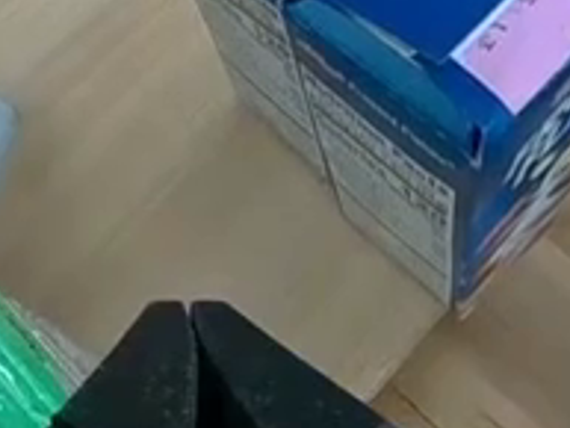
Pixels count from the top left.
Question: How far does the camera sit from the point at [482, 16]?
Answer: approx. 14.7 cm

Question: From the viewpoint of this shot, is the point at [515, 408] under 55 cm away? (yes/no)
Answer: yes

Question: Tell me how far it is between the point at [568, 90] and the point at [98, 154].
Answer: approx. 16.2 cm

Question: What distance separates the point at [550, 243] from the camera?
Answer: approx. 30.8 cm

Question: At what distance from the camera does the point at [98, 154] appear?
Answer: approx. 28.9 cm

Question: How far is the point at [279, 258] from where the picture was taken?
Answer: approx. 27.1 cm

